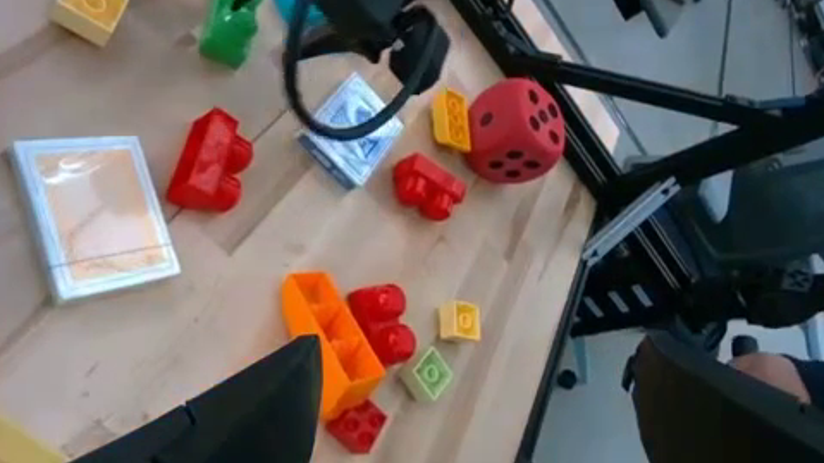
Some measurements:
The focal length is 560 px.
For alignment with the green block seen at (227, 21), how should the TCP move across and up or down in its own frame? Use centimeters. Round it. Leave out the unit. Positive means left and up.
15, 8
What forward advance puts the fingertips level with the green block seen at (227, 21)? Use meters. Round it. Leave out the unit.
0.33
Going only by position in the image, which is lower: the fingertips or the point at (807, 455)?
the point at (807, 455)
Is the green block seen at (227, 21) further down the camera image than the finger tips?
no
